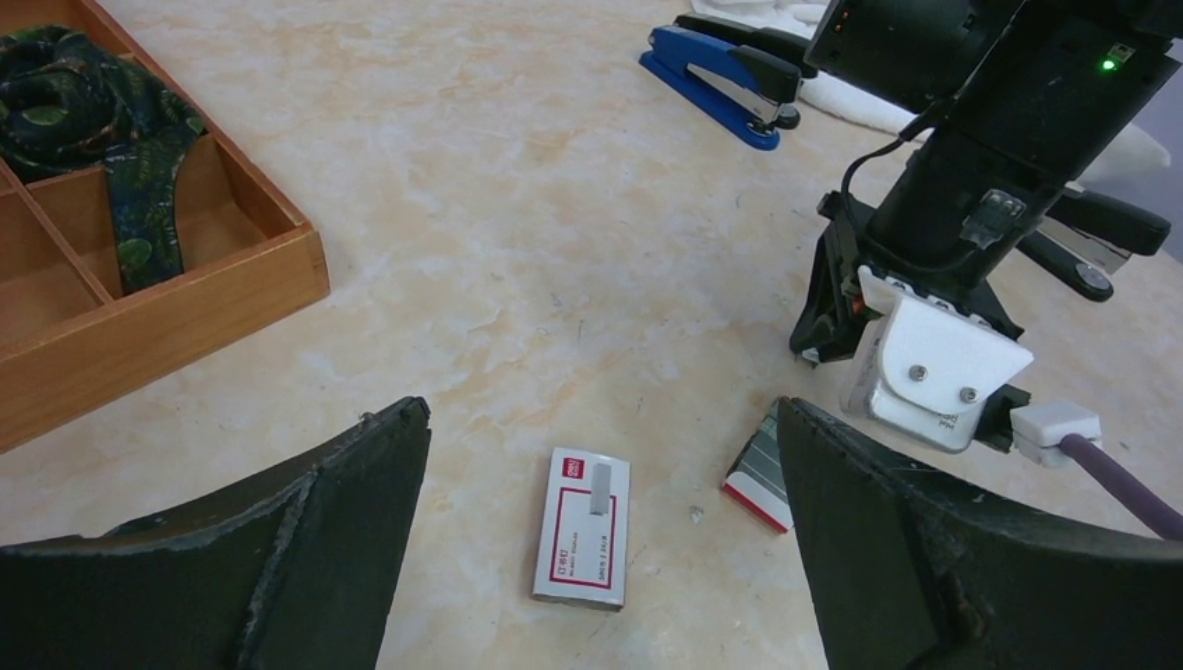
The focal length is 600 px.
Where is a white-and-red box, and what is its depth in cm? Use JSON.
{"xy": [585, 517], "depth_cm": 27.1}
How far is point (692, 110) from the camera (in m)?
0.529
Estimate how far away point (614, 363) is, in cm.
34.2
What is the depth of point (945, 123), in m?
0.241
